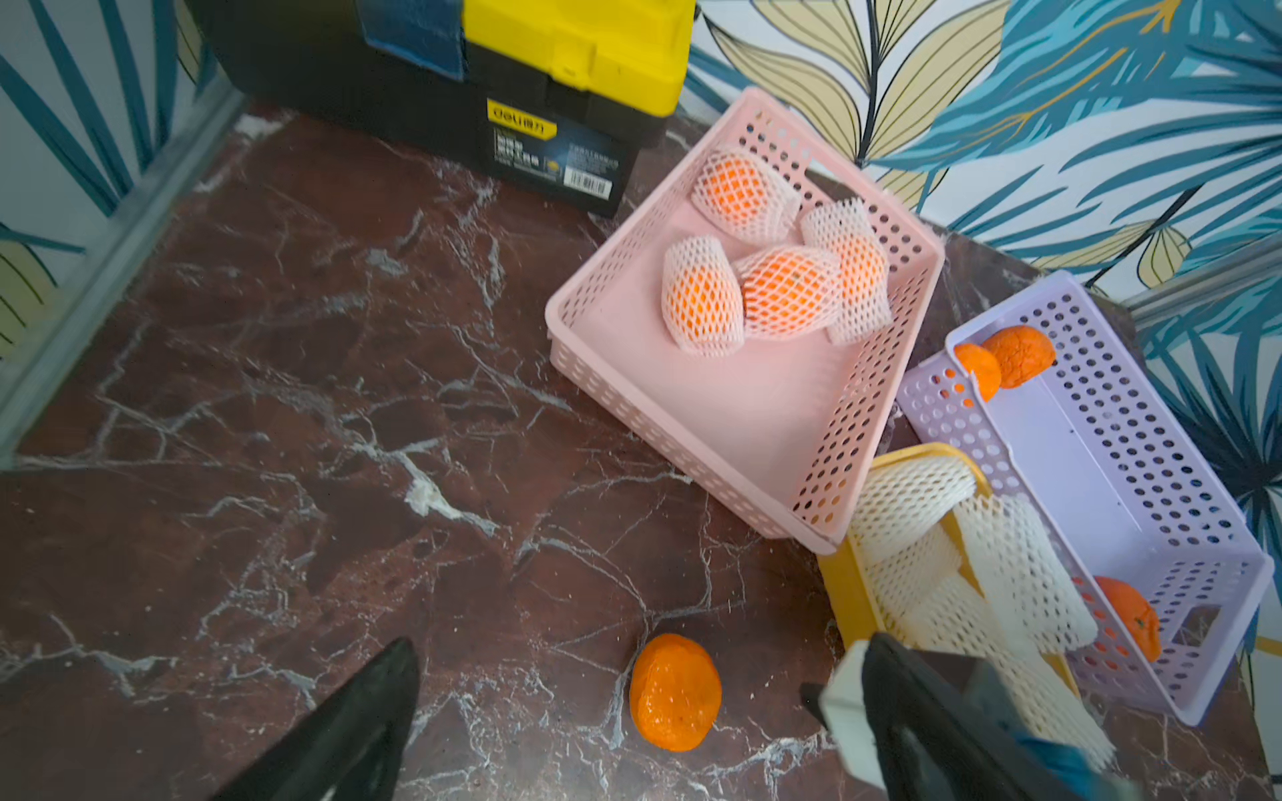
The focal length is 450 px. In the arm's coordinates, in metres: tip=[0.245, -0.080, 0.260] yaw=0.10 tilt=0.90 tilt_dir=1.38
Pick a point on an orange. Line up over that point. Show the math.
Orange: at (674, 699)
Spot straight below the gripper: (519, 608)
Gap right in the image ≈ 0.097 m
Gap up in the image ≈ -0.050 m
Image right, in the arm's axes = (cos(yaw), sin(yaw)) = (cos(0.10), sin(0.10)) = (0.995, 0.100)
Image up, in the arm's axes = (-sin(yaw), cos(yaw)) = (-0.100, 0.995)
Move = gap right · image right + gap up · image up = 0.097 · (0.995, 0.100) + (-0.050) · (-0.100, 0.995) = (0.102, -0.040) m
Goal = tip + move = (0.245, -0.080) + (0.102, -0.040) = (0.347, -0.120) m
Length of the move = √(0.102² + (-0.040)²) = 0.110 m
Lined up before the move (within 0.02 m)? 0.110 ≥ 0.02, so no
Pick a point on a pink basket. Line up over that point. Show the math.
Pink basket: at (768, 421)
Spot straight below the gripper: (519, 608)
Gap right in the image ≈ 0.213 m
Gap up in the image ≈ 0.147 m
Image right, in the arm's axes = (cos(yaw), sin(yaw)) = (cos(0.10), sin(0.10)) = (0.995, 0.100)
Image up, in the arm's axes = (-sin(yaw), cos(yaw)) = (-0.100, 0.995)
Move = gap right · image right + gap up · image up = 0.213 · (0.995, 0.100) + 0.147 · (-0.100, 0.995) = (0.197, 0.168) m
Goal = tip + move = (0.245, -0.080) + (0.197, 0.168) = (0.442, 0.088) m
Length of the move = √(0.197² + 0.168²) = 0.259 m
Lined up before the move (within 0.02 m)? 0.259 ≥ 0.02, so no
